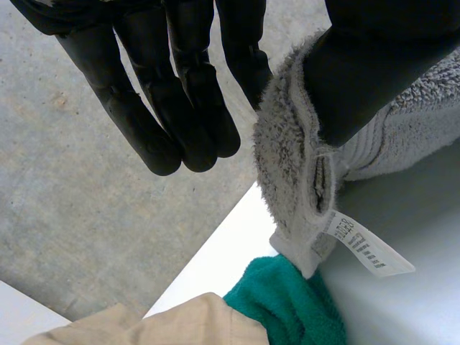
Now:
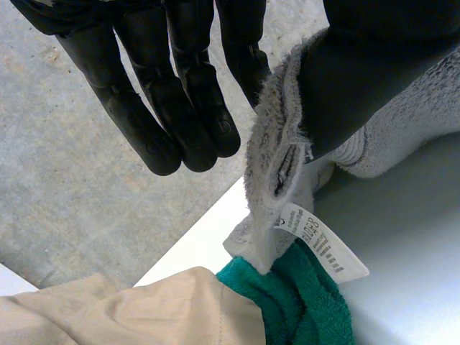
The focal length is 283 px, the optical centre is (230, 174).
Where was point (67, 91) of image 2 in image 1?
[77, 132]
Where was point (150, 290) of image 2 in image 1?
[168, 317]
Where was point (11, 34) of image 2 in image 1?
[24, 86]
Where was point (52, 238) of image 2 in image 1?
[72, 268]
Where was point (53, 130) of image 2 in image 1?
[66, 168]
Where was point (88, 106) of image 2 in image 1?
[97, 143]
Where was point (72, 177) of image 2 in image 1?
[87, 210]
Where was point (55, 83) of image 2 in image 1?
[65, 125]
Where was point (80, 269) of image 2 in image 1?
[100, 295]
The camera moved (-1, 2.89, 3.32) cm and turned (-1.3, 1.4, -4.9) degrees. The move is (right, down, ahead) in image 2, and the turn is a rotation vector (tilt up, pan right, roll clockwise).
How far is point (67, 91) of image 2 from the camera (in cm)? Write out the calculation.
Same point in image 1: (77, 132)
Lens distortion: small
Corrected for the turn = (77, 132) rotated by (1.3, -1.4, 4.9) degrees = (72, 111)
Parallax in y = 111 - 91 = 20 px
Pixels from centre = 111 - 174 = -63 px
Depth = (focal length * move down - pixels from centre * move ahead) / parallax = (283 * 2.89 - (-63) * 3.32) / 20 = (817.87 - (-209.16)) / 20 = 1027.03 / 20 = 51.4 cm
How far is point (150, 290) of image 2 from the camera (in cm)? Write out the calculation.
Same point in image 1: (168, 317)
Lens distortion: small
Corrected for the turn = (168, 317) rotated by (1.3, -1.4, 4.9) degrees = (150, 304)
Parallax in y = 304 - 290 = 14 px
Pixels from centre = 304 - 174 = 130 px
Depth = (focal length * move down - pixels from centre * move ahead) / parallax = (283 * 2.89 - 130 * 3.32) / 14 = (817.87 - 431.6) / 14 = 386.27 / 14 = 27.6 cm
